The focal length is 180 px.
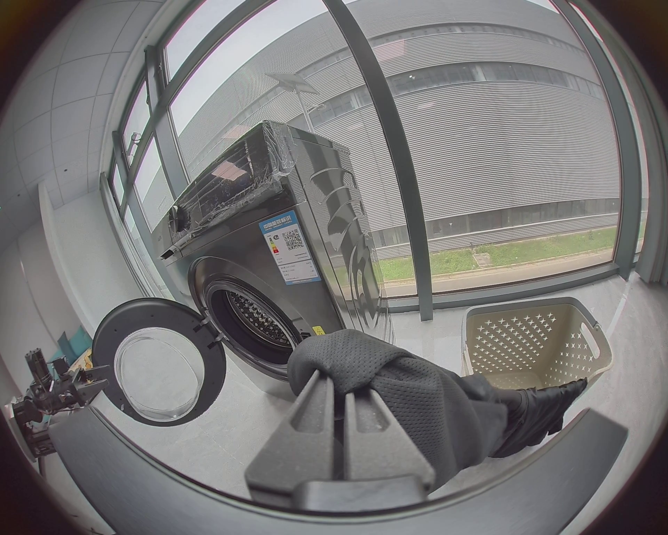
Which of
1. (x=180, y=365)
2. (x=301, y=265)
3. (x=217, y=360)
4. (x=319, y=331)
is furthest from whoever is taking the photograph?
(x=217, y=360)

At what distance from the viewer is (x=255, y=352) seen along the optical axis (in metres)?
0.55

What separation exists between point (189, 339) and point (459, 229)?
1159 mm

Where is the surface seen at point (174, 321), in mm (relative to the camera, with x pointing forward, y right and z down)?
(431, -494, 168)

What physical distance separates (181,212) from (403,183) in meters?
0.68

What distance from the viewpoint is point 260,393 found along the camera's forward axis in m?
0.75

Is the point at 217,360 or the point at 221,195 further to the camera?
the point at 217,360

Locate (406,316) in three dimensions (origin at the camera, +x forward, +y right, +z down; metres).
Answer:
(0.949, 0.395, 0.274)

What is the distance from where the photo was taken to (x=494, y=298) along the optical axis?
2.426 feet

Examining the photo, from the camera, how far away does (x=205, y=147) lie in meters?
0.95

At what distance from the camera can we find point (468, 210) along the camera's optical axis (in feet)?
2.21

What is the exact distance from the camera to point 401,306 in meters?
0.96

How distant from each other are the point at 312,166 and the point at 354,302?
0.26m

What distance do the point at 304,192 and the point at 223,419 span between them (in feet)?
3.50

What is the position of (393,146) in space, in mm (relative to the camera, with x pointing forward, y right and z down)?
(558, 210, -434)

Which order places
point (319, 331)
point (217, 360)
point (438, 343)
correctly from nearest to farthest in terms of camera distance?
point (319, 331)
point (217, 360)
point (438, 343)

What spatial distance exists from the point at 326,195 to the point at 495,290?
3.288 feet

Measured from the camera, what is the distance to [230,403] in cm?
72.2

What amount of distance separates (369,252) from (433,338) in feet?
1.89

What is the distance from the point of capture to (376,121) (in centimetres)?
60.9

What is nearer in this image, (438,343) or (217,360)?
(217,360)

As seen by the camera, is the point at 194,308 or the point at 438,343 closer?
the point at 194,308

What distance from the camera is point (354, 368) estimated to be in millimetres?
74
